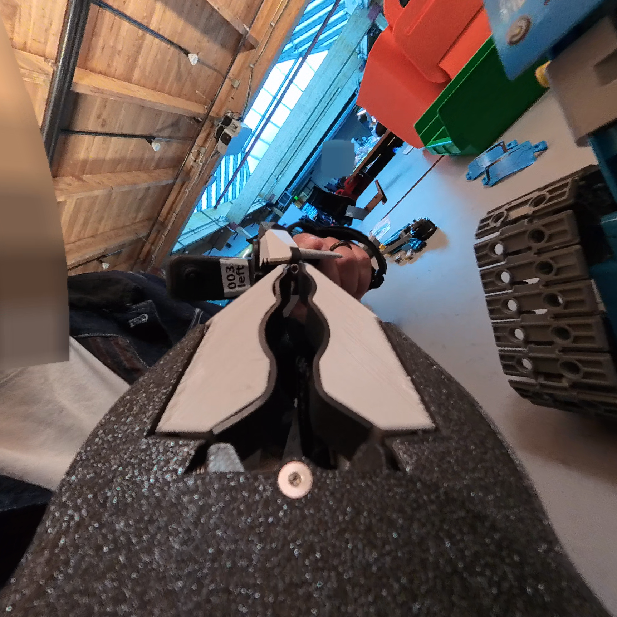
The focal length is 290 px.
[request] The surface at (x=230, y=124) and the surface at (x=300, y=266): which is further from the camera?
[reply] That's the surface at (x=230, y=124).
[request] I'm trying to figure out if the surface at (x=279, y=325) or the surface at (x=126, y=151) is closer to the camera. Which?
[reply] The surface at (x=279, y=325), by the look of it.
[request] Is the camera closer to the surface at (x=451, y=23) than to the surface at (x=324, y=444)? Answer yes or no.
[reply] no
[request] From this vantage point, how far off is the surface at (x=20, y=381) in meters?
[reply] Roughly 0.255 meters from the viewpoint.
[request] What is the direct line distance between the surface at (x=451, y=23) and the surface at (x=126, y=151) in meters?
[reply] Around 4.622 meters.
